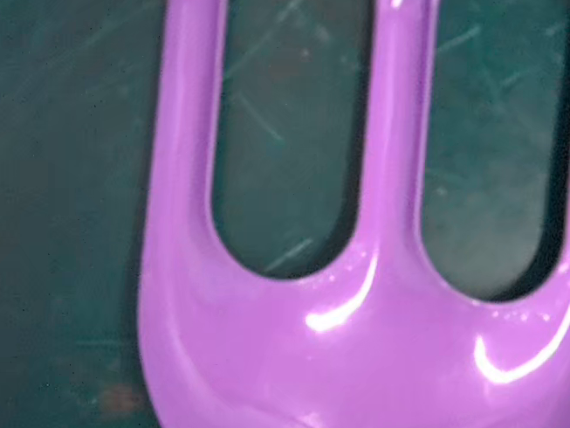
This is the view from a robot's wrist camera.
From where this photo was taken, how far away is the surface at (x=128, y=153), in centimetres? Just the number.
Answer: 9.5
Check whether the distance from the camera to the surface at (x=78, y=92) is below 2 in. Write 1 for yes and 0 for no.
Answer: 0
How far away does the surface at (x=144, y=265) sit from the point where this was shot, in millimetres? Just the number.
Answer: 92
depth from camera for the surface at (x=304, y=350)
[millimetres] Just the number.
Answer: 83
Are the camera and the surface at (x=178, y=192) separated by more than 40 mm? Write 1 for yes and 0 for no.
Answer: 1
